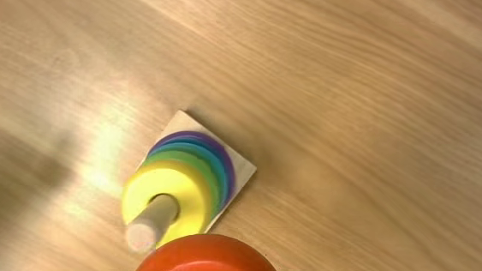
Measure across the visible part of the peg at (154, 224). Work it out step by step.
Real span ≈ 1.3 cm
Opposite edges: (141, 211), (164, 234)
Apparent span = √((164 − 141)² + (234 − 211)²) = 33 px
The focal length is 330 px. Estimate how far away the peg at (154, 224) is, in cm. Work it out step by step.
Distance from the camera = focal length × real span / apparent span = 330 × 1.3 / 33 = 13.0 cm
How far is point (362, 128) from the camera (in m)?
0.293
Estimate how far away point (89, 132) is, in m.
0.311
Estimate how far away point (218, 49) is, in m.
0.292
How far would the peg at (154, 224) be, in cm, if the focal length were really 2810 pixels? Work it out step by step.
Distance from the camera = focal length × real span / apparent span = 2810 × 1.3 / 33 = 110.7 cm
